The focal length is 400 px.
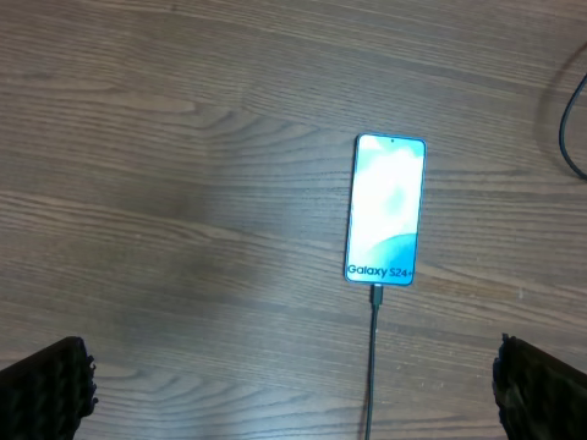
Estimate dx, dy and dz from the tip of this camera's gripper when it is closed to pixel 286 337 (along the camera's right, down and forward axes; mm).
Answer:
(-4, 92, 328)

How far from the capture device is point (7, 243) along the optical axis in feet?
1.280

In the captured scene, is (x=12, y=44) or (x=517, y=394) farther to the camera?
(x=12, y=44)

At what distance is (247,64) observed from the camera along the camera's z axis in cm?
41.3

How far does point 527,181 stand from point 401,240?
0.162 metres

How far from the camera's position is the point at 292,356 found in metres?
0.425

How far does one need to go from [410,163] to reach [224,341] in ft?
0.894

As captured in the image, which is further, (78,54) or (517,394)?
(78,54)

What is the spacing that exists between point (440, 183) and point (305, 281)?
0.599 feet

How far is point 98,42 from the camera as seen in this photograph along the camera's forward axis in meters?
0.395

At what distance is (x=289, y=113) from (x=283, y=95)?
1.9 centimetres

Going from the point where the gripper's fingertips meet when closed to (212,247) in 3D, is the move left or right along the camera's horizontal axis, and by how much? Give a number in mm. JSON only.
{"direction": "left", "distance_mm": 81}

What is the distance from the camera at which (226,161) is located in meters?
0.412

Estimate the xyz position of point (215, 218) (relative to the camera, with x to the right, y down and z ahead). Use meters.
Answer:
(-0.081, -0.002, 0.412)

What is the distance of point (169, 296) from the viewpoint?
40.9 cm

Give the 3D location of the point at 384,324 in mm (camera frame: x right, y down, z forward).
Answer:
(99, 114, 435)

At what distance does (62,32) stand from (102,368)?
34.5cm

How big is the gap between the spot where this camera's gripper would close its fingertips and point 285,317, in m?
0.335

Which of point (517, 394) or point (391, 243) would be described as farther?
point (391, 243)

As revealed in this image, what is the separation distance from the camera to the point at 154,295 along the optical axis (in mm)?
407

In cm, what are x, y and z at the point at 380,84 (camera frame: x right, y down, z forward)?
(9.3, -14.5, 42.9)

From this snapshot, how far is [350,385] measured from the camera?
0.432 metres

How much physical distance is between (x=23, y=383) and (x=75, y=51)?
0.419m

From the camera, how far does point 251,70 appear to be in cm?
41.3

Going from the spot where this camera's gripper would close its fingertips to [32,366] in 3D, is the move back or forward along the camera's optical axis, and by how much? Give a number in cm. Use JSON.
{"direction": "back", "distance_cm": 2.2}
